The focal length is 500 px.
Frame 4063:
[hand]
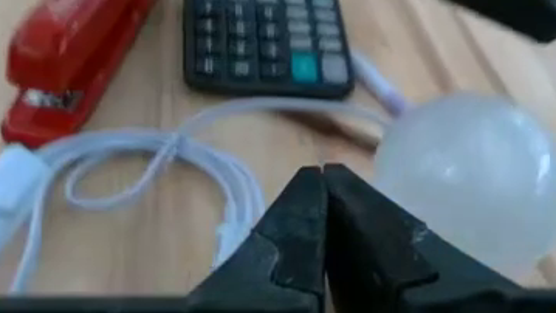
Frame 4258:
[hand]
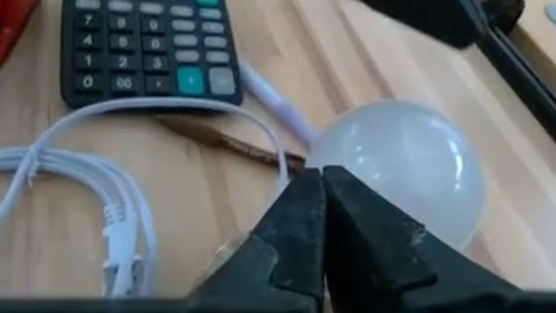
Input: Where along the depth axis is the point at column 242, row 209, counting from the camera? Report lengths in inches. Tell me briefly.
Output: Roughly 11.9 inches from the viewpoint.
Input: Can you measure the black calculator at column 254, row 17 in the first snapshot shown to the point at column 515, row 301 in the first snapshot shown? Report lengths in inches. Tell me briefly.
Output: Somewhere around 13.3 inches.
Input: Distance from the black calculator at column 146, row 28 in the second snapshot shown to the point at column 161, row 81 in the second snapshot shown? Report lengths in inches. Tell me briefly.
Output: Best guess: 1.8 inches.
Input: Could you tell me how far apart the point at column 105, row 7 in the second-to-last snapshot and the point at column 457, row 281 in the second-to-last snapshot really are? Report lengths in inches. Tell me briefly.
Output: Roughly 11.0 inches.
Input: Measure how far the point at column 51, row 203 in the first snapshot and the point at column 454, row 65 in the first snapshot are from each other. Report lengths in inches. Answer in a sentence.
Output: They're about 12.2 inches apart.
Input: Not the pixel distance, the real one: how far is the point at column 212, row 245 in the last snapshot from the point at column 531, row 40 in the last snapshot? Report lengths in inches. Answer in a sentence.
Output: They're about 17.5 inches apart.
